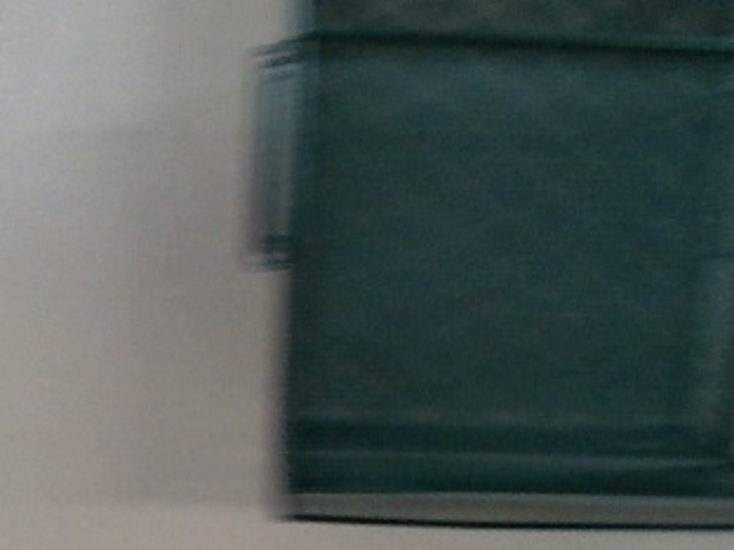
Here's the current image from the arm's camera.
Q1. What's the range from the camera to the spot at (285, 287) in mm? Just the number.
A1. 402

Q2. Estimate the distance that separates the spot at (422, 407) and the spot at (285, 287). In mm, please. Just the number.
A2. 159

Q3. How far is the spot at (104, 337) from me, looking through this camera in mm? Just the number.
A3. 508

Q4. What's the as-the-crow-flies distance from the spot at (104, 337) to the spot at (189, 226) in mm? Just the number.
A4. 80

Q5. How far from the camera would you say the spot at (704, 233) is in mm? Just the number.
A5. 536

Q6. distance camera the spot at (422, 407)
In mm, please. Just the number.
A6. 527

